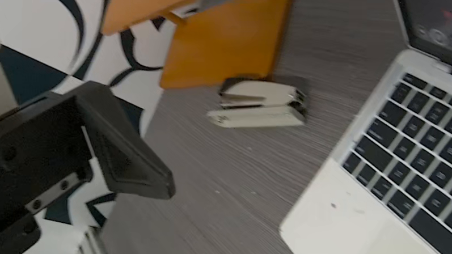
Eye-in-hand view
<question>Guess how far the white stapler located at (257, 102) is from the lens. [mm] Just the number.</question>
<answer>470</answer>
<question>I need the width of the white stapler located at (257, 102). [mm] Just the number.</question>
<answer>55</answer>
